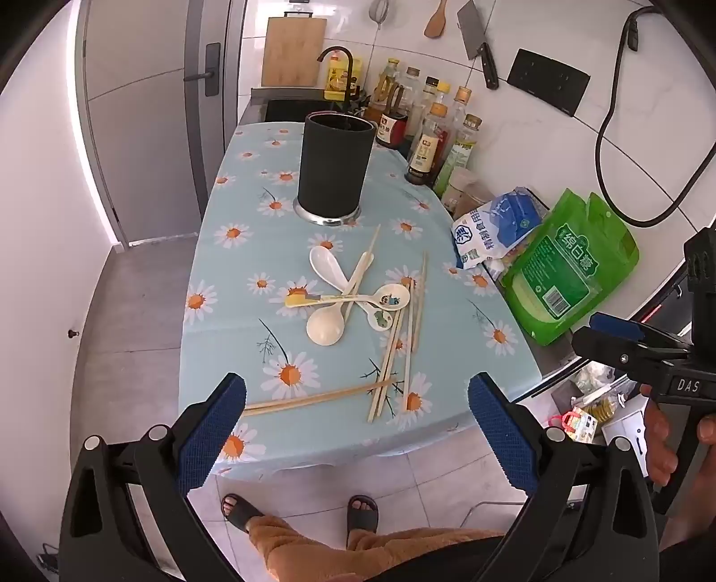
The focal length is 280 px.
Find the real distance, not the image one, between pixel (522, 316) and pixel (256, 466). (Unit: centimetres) I'd say 42.3 cm.
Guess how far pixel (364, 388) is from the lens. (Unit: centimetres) About 28.3 cm from the camera.
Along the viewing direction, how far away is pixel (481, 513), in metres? Approximately 0.901 m.
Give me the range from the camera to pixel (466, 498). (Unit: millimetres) Roughly 948 mm from the viewpoint.
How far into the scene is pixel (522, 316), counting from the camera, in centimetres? 38.9 cm or so.
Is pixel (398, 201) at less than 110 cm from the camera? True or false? True
